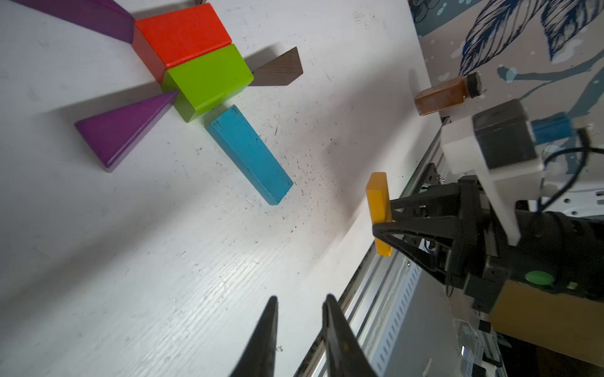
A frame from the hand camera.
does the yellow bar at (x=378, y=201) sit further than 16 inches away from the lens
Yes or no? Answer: No
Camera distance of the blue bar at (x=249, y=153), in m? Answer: 0.192 meters
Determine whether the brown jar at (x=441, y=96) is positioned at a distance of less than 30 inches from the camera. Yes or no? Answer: Yes
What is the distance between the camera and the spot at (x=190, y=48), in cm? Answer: 15.2 centimeters
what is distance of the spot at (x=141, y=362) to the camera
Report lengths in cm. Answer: 14.4 centimeters
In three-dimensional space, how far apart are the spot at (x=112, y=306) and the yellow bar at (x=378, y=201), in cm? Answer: 22.2 centimeters
